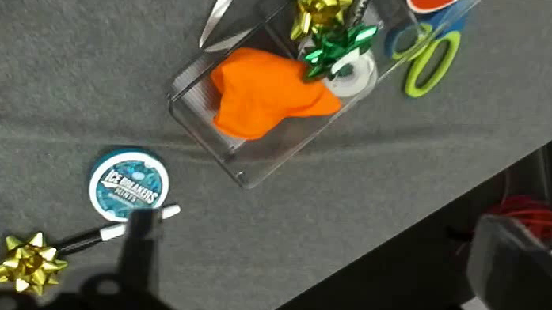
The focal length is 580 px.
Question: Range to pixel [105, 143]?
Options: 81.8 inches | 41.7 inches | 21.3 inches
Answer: 21.3 inches

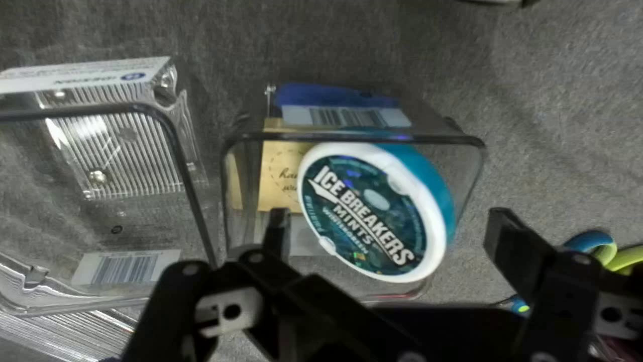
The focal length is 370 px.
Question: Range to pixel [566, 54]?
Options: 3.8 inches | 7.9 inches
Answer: 7.9 inches

